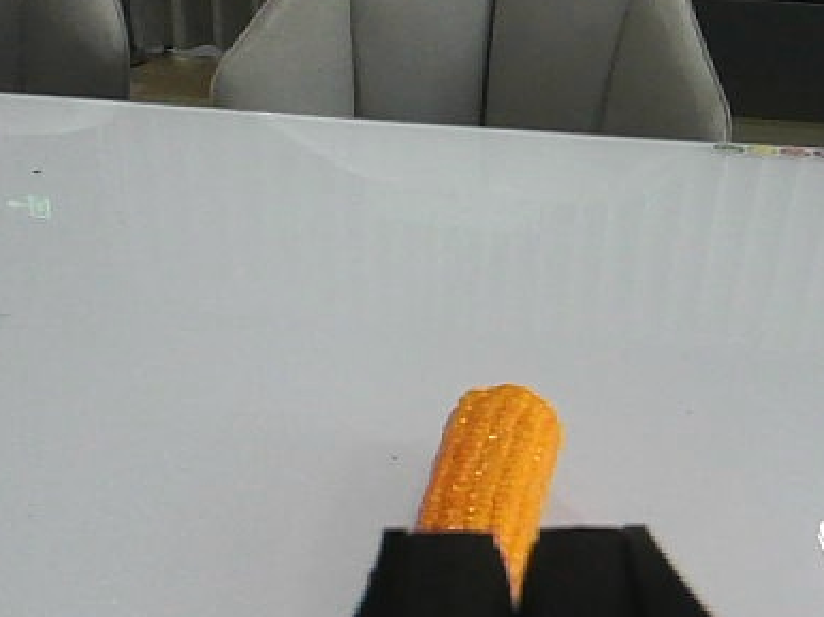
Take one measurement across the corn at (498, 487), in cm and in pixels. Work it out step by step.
True span ≈ 4.5 cm
Edge pixels: (431, 467), (547, 502)
Apparent span = √((547 - 431)² + (502 - 467)²) = 121 px
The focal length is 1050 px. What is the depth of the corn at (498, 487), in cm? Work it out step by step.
Distance from the camera = focal length × true span / apparent span = 1050 × 4.5 / 121 = 39.0 cm
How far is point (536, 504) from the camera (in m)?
0.378
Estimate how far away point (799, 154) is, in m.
0.863
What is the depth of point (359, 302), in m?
0.577
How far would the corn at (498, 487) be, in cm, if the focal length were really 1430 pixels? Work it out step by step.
Distance from the camera = focal length × true span / apparent span = 1430 × 4.5 / 121 = 53.2 cm
